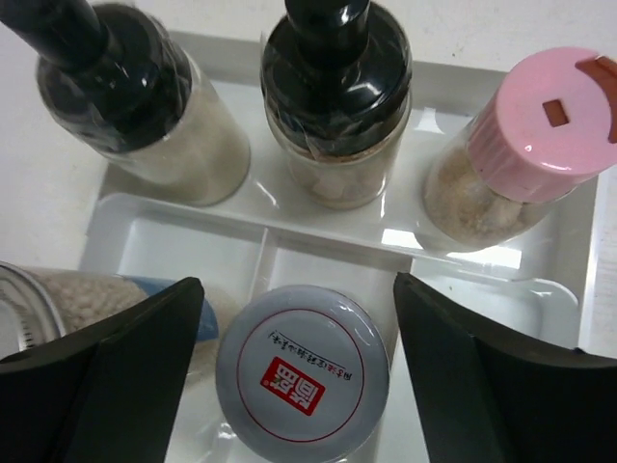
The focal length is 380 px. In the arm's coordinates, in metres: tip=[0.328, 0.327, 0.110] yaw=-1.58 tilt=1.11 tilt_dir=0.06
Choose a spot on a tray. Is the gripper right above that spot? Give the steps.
Tray: pixel (254, 243)
Where the gripper would land: (297, 284)
Offset right in the picture ≈ -0.041 m
Offset up in the picture ≈ 0.035 m
Picture right, in the arm's axes = (cos(yaw), sin(yaw)) = (cos(-1.58), sin(-1.58)) = (-0.009, -1.000)
Picture up, in the arm's axes = (-sin(yaw), cos(yaw)) = (1.000, -0.009)
Move = offset right × picture right + offset up × picture up = -0.041 × (-0.009, -1.000) + 0.035 × (1.000, -0.009) = (0.035, 0.041) m
Goal = tip + move = (0.328, 0.327) + (0.035, 0.041) = (0.363, 0.368) m
Distance to move = √(0.035² + 0.041²) = 0.054 m
Lined up (within 0.02 m)? 0.054 ≥ 0.02, so no
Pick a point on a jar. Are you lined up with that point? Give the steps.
Jar: pixel (543, 137)
Where the gripper would land: (297, 284)
Offset right in the picture ≈ 0.088 m
Offset up in the picture ≈ 0.044 m
Picture right, in the arm's axes = (cos(yaw), sin(yaw)) = (cos(-1.58), sin(-1.58)) = (-0.009, -1.000)
Picture up, in the arm's axes = (-sin(yaw), cos(yaw)) = (1.000, -0.009)
Move = offset right × picture right + offset up × picture up = 0.088 × (-0.009, -1.000) + 0.044 × (1.000, -0.009) = (0.043, -0.088) m
Goal = tip + move = (0.328, 0.327) + (0.043, -0.088) = (0.371, 0.239) m
Distance to move = √(0.043² + (-0.088)²) = 0.098 m
Lined up (within 0.02 m)? 0.098 ≥ 0.02, so no
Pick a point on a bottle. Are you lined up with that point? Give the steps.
Bottle: pixel (117, 81)
Where the gripper would land: (297, 284)
Offset right in the picture ≈ -0.063 m
Offset up in the picture ≈ 0.073 m
Picture right, in the arm's axes = (cos(yaw), sin(yaw)) = (cos(-1.58), sin(-1.58)) = (-0.009, -1.000)
Picture up, in the arm's axes = (-sin(yaw), cos(yaw)) = (1.000, -0.009)
Move = offset right × picture right + offset up × picture up = -0.063 × (-0.009, -1.000) + 0.073 × (1.000, -0.009) = (0.074, 0.062) m
Goal = tip + move = (0.328, 0.327) + (0.074, 0.062) = (0.402, 0.389) m
Distance to move = √(0.074² + 0.062²) = 0.097 m
Lined up (within 0.02 m)? 0.097 ≥ 0.02, so no
